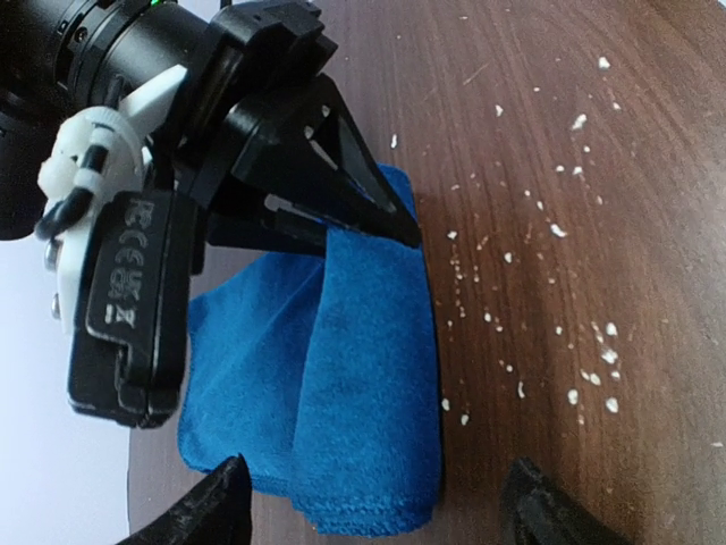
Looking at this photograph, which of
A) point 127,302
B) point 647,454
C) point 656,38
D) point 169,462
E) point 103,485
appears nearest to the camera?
point 127,302

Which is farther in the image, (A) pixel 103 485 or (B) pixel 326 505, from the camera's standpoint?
(A) pixel 103 485

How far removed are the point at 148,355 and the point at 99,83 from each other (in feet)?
0.345

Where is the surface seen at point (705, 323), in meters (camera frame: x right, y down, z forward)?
(0.096, 0.011, 0.081)

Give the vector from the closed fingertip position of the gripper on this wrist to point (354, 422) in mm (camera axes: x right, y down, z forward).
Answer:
(-7, -12, 16)

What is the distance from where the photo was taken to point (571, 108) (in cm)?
12.9

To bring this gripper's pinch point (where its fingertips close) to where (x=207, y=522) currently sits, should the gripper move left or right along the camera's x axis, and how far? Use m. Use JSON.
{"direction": "left", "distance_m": 0.037}

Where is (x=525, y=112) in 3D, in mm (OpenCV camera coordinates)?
(66, -73, 144)

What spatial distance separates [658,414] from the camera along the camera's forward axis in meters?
0.085

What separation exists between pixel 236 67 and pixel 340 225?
66 mm

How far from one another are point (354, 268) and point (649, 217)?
102 mm

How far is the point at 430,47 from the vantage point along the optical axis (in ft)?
0.666

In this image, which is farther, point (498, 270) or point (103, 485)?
point (103, 485)

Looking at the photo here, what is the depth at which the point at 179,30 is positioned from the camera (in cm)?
9.9

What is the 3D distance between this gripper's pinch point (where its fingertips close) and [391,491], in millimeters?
9

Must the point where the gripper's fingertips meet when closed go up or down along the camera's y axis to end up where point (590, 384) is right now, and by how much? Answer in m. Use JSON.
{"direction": "up", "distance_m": 0.022}

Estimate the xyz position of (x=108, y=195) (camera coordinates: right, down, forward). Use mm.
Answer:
(-57, -19, 68)

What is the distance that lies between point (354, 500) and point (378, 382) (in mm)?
37

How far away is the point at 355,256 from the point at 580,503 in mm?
112

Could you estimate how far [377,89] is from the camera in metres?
0.229

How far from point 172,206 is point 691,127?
0.159 metres

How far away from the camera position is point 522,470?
81 millimetres

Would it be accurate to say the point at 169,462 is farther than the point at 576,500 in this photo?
Yes

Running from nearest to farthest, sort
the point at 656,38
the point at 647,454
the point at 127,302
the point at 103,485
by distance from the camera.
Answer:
the point at 127,302
the point at 647,454
the point at 656,38
the point at 103,485

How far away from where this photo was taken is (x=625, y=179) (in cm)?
10.8

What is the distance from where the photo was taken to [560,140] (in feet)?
0.427

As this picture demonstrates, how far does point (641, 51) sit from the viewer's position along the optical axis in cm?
10.9
